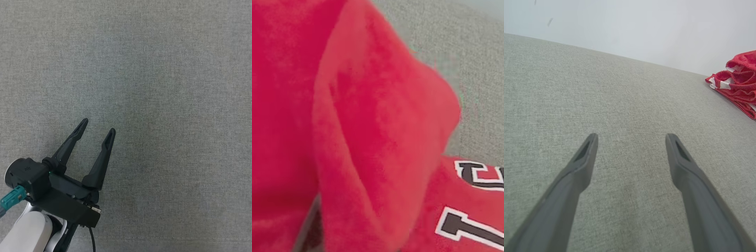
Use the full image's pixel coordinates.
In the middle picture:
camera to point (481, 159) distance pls It's 0.214 meters away.
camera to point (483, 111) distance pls Estimated at 0.229 meters.
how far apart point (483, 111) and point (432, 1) approx 0.075 meters
